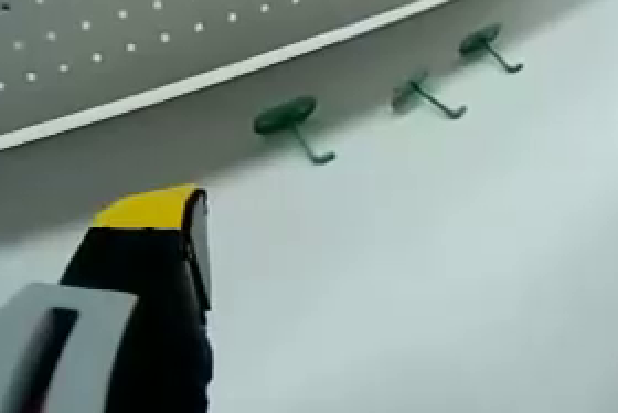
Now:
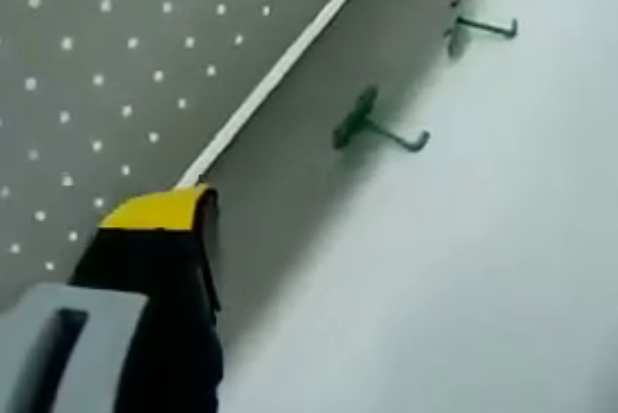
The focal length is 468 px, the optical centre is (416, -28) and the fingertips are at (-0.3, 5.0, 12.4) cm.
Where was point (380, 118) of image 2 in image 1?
[304, 128]
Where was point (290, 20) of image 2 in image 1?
[282, 28]
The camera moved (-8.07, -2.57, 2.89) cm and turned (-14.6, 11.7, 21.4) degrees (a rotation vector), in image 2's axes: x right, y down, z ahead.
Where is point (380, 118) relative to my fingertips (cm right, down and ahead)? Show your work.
Match in image 1: (304, 128)
Lens distortion: small
With the camera's turn undone = (304, 128) rotated by (14.6, -11.7, -21.4) degrees = (253, 58)
Parallax in x = 253 - 380 = -127 px
Pixels from centre = 253 - 416 = -163 px
Depth = (focal length · move right - pixels from centre · move ahead) / parallax = (468 · (-8.07) - (-163) · 2.89) / (-127) = (-3776.76 - (-471.07)) / (-127) = -3305.69 / (-127) = 26.0 cm
Right of the camera ≈ -2.1 cm
Down from the camera ≈ 8.4 cm
From the fingertips = (right, down, depth) - fingertips = (-2.1, 8.4, 26.0) - (-0.3, 5.0, 12.4) = (-1.8, 3.4, 13.6) cm
Would the fingertips close on that exact spot? no
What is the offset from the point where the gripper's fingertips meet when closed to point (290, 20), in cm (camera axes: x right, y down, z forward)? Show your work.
Match in image 1: (282, 28)
Lens distortion: small
With the camera's turn undone = (282, 28) rotated by (14.6, -11.7, -21.4) degrees = (185, -23)
Parallax in x = 185 - 290 = -105 px
Pixels from centre = 185 - 416 = -231 px
Depth = (focal length · move right - pixels from centre · move ahead) / parallax = (468 · (-8.07) - (-231) · 2.89) / (-105) = (-3776.76 - (-667.59)) / (-105) = -3109.17 / (-105) = 29.6 cm
Right of the camera ≈ -8.2 cm
Down from the camera ≈ 3.2 cm
From the fingertips = (right, down, depth) - fingertips = (-8.2, 3.2, 29.6) - (-0.3, 5.0, 12.4) = (-7.9, -1.8, 17.2) cm
Would the fingertips close on that exact spot? no
